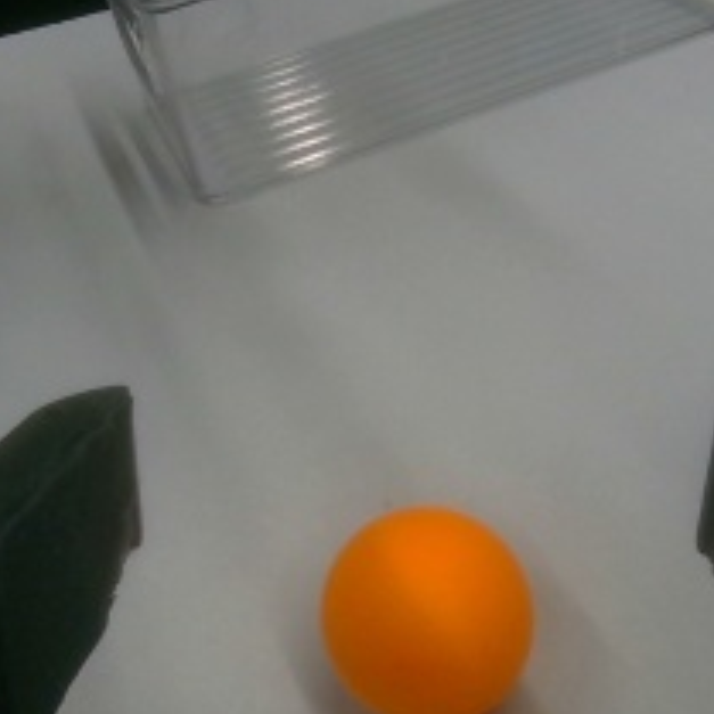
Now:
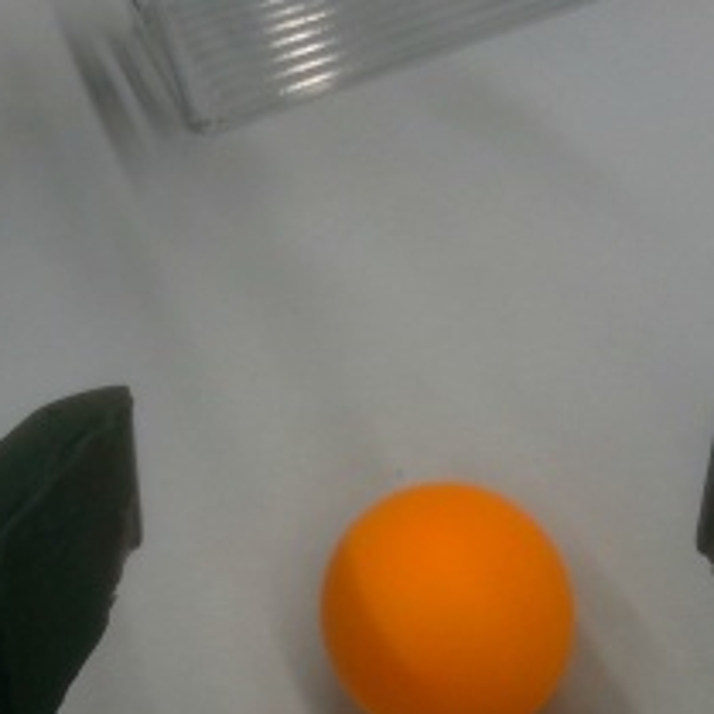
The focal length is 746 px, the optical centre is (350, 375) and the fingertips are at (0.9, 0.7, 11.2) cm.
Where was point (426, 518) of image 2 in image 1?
[410, 534]
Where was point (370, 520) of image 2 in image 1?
[362, 538]
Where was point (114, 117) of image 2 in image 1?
[130, 191]
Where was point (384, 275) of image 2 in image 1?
[374, 328]
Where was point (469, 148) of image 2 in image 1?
[450, 216]
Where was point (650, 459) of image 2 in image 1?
[618, 485]
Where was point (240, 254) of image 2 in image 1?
[245, 312]
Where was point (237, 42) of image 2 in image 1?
[241, 123]
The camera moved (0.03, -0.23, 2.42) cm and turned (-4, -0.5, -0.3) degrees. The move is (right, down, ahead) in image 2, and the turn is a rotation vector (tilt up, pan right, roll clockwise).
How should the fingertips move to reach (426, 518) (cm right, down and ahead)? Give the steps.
Match in image 1: (410, 534)
Lens distortion: small
With the camera's turn undone = (410, 534) rotated by (4, 0.5, 0.3) degrees = (415, 481)
Shift in y = 481 - 518 = -37 px
Pixels from centre = 481 - 375 = 106 px
Depth = (focal length × move down - pixels from centre × move ahead) / shift = (746 × (-0.23) - 106 × 2.42) / (-37) = (-171.58 - 256.52) / (-37) = -428.1 / (-37) = 11.6 cm
Right of the camera = (x - centre x) × depth / focal length = (426 - 350) × 11.6 / 746 = 1.2 cm
Down from the camera = (y - centre y) × depth / focal length = (518 - 375) × 11.6 / 746 = 2.2 cm
Offset = (right, down, depth) - fingertips = (1.2, 2.2, 11.6) - (0.9, 0.7, 11.2) = (0.3, 1.5, 0.4) cm
Between the fingers? maybe
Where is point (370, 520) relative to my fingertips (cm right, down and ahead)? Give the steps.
Match in image 1: (362, 538)
Lens distortion: small
With the camera's turn undone = (362, 538) rotated by (4, 0.5, 0.3) degrees = (368, 484)
Shift in y = 484 - 520 = -36 px
Pixels from centre = 484 - 375 = 109 px
Depth = (focal length × move down - pixels from centre × move ahead) / shift = (746 × (-0.23) - 109 × 2.42) / (-36) = (-171.58 - 263.78) / (-36) = -435.36 / (-36) = 12.1 cm
Right of the camera = (x - centre x) × depth / focal length = (370 - 350) × 12.1 / 746 = 0.3 cm
Down from the camera = (y - centre y) × depth / focal length = (520 - 375) × 12.1 / 746 = 2.4 cm
Offset = (right, down, depth) - fingertips = (0.3, 2.4, 12.1) - (0.9, 0.7, 11.2) = (-0.6, 1.7, 0.9) cm
Between the fingers? no
